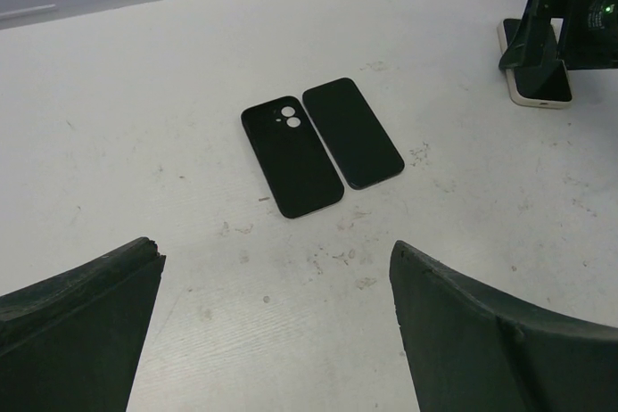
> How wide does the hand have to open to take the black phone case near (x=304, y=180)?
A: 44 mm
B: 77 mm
B
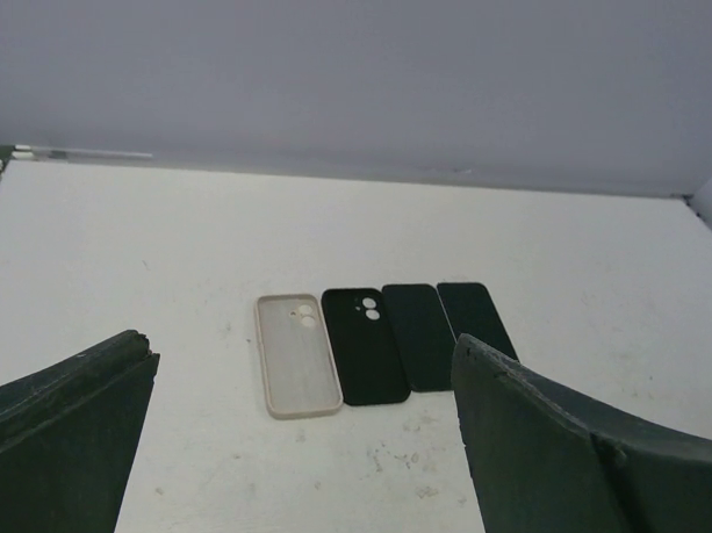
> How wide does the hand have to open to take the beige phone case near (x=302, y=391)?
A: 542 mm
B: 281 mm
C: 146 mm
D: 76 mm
D
